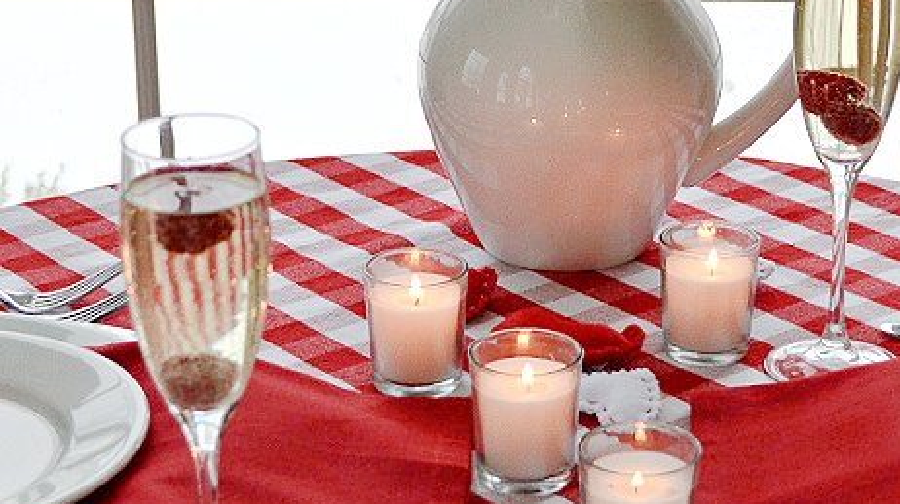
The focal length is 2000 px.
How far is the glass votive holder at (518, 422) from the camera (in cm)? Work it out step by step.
Edge pixels: (522, 327), (522, 496)
True size ~ 8.9 cm
Size in pixels = 496 - 327 = 169 px
Distance = focal length * true size / size in pixels = 2000 * 8.9 / 169 = 105.3 cm
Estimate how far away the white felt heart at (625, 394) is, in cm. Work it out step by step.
Edge pixels: (578, 397), (662, 397)
True size ~ 4.8 cm
Size in pixels = 662 - 578 = 84 px
Distance = focal length * true size / size in pixels = 2000 * 4.8 / 84 = 114.3 cm
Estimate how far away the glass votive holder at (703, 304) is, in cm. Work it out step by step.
Edge pixels: (710, 218), (710, 371)
True size ~ 9.3 cm
Size in pixels = 371 - 218 = 153 px
Distance = focal length * true size / size in pixels = 2000 * 9.3 / 153 = 121.6 cm
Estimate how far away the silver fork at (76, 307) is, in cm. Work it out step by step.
Edge pixels: (37, 318), (127, 299)
True size ~ 5.8 cm
Size in pixels = sqrt((127 - 37)**2 + (318 - 299)**2) = 92 px
Distance = focal length * true size / size in pixels = 2000 * 5.8 / 92 = 126.1 cm
